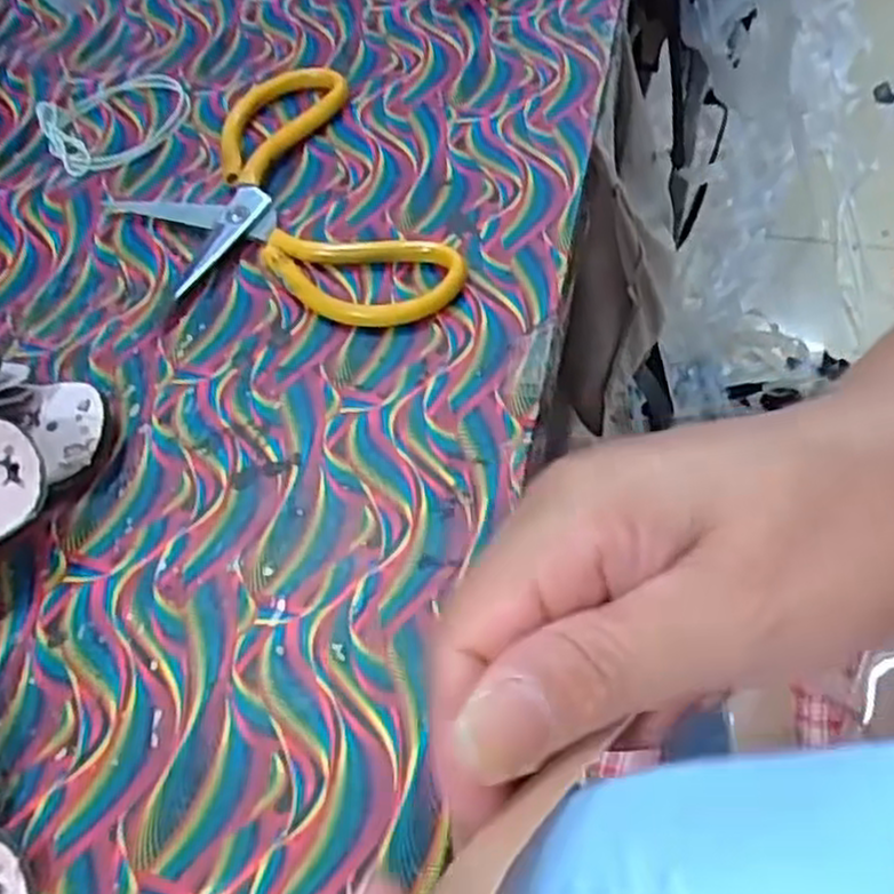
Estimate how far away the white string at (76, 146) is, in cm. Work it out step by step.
Edges: (47, 143), (191, 105)
Physical span parallel to the image plane ≈ 8.4 cm
Span in the image = √((191 − 47)² + (143 − 105)²) = 149 px
Focal length ≈ 880 px
Depth = focal length × physical span ÷ span in the image = 880 × 8.4 ÷ 149 = 49.6 cm
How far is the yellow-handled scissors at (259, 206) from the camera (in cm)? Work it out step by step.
Edges: (251, 87), (410, 324)
Physical span parallel to the image plane ≈ 14.3 cm
Span in the image = √((410 − 251)² + (324 − 87)²) = 285 px
Depth = focal length × physical span ÷ span in the image = 880 × 14.3 ÷ 285 = 44.2 cm
